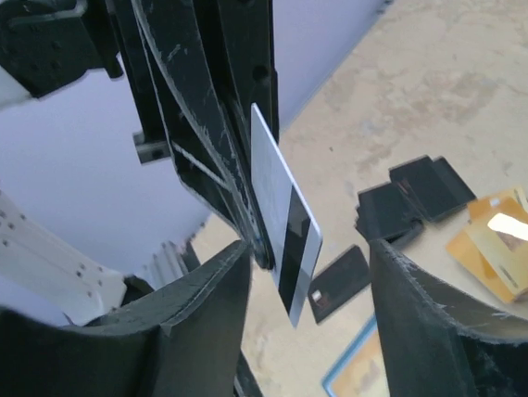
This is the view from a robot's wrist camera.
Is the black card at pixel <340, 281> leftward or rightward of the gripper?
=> Looks like right.
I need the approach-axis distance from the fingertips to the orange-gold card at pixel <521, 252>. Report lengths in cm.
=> I'd say 10.8 centimetres.
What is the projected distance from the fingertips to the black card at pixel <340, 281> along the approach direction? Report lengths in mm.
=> 161 millimetres ahead.
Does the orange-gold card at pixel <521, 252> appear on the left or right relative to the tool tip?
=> From what I can see, right.
